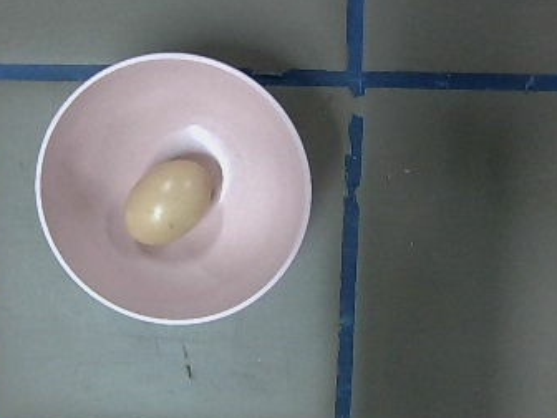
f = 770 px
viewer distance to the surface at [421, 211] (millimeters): 480
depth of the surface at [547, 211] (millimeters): 477
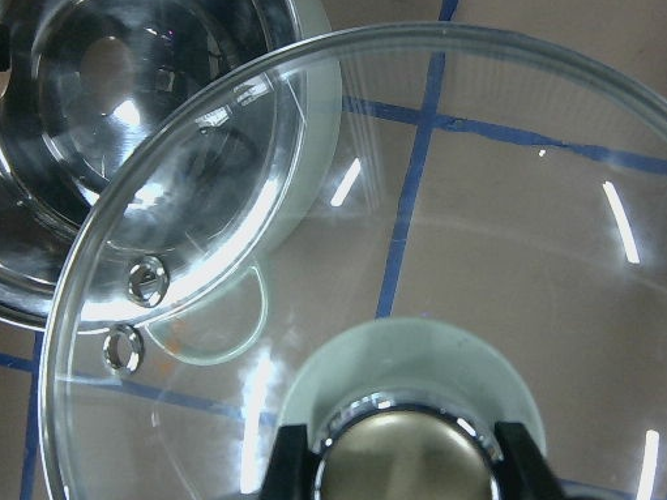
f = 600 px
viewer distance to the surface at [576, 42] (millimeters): 370
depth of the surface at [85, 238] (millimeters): 209
